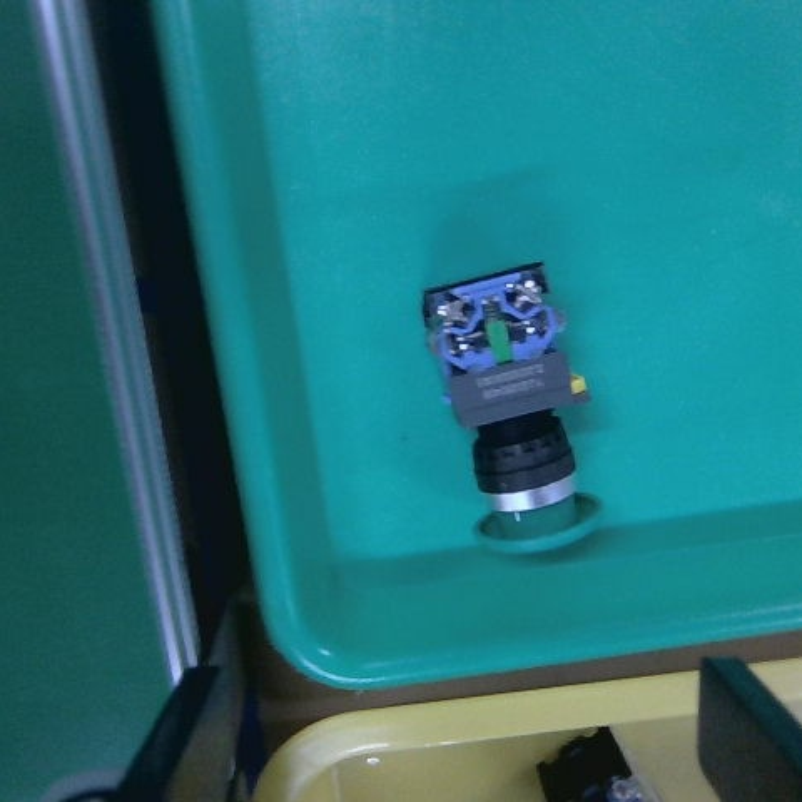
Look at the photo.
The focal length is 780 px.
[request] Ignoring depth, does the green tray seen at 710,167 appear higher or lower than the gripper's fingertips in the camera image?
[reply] higher
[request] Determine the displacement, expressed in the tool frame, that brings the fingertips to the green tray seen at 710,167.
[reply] 0.080 meters to the right; 0.118 meters up; 0.084 meters forward
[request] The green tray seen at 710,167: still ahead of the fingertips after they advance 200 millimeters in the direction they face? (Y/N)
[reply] N
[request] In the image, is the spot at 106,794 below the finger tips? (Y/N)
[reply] Y
